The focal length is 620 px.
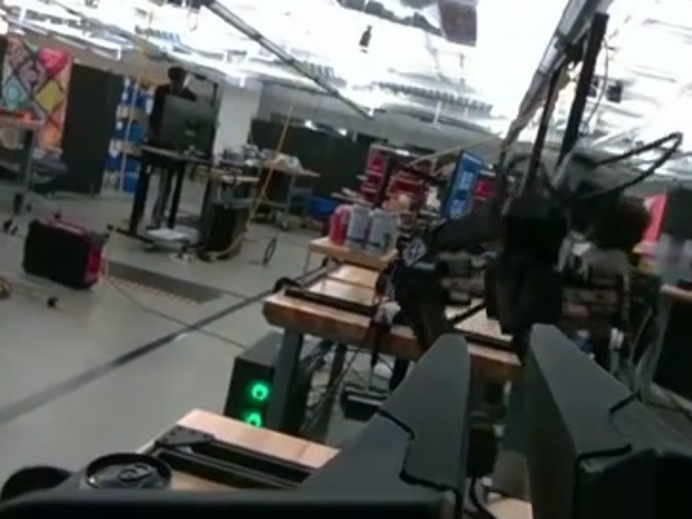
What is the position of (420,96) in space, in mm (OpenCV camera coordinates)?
(663, -1432, 5388)

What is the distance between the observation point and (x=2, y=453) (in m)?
2.421

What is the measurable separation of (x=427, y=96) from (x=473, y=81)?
1.372 feet

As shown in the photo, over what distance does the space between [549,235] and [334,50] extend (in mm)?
5188

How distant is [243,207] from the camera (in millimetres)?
6073

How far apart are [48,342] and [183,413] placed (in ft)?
3.503

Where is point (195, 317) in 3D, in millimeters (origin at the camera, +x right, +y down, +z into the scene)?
(-1036, 407, 4452)

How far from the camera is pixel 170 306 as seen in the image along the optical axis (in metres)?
4.577

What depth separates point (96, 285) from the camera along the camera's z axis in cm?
475.3

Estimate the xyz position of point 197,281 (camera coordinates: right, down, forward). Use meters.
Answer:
(-1.222, 0.184, 5.319)

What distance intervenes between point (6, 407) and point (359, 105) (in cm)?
374.9

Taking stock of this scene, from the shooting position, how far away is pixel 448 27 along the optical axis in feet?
15.894

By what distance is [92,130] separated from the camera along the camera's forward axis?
5755 mm

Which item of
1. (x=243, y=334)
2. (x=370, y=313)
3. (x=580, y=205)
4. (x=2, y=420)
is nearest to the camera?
(x=580, y=205)

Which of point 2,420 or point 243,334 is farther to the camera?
point 243,334

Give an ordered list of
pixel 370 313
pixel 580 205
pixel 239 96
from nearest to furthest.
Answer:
pixel 580 205 < pixel 370 313 < pixel 239 96

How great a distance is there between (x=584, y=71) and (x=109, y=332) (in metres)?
3.172

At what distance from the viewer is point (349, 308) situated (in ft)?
6.650

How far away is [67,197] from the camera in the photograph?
6036mm

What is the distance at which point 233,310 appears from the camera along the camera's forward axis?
4.817 meters

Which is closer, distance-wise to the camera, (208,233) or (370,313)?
(370,313)

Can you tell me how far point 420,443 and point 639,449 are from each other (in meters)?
0.023

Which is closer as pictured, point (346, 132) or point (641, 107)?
point (641, 107)
